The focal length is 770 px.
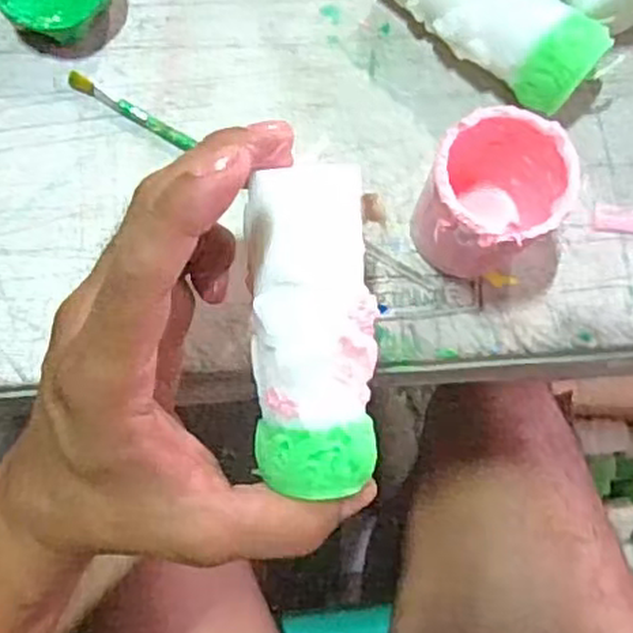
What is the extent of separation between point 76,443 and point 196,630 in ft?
1.101

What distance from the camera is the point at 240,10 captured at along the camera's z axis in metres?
0.361

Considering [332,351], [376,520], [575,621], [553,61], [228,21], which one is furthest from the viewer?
[376,520]

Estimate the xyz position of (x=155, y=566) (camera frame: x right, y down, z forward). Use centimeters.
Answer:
(-11.3, 17.2, 53.6)

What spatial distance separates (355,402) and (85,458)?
0.090m

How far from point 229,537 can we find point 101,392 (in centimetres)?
6.8

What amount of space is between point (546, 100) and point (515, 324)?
9.6cm

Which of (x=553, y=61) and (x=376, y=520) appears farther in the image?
(x=376, y=520)

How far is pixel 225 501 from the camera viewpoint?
0.846ft

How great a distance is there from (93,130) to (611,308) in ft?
0.788

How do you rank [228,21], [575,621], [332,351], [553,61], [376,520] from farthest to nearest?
[376,520], [575,621], [228,21], [553,61], [332,351]

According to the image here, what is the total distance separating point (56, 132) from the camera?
0.338 metres

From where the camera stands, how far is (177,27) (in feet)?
1.169

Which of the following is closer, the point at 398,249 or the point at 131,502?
the point at 131,502

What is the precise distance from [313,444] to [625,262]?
17.4 centimetres

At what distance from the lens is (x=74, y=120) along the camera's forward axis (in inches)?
13.38

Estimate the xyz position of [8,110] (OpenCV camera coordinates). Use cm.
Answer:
(-14.5, -9.7, 33.9)

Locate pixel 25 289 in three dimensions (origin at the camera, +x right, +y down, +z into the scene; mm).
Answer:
(-127, -12, 320)

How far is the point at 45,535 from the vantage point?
270mm

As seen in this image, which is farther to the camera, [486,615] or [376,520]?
[376,520]

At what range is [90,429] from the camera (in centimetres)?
23.7

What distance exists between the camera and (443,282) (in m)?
0.336

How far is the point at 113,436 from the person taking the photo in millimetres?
239
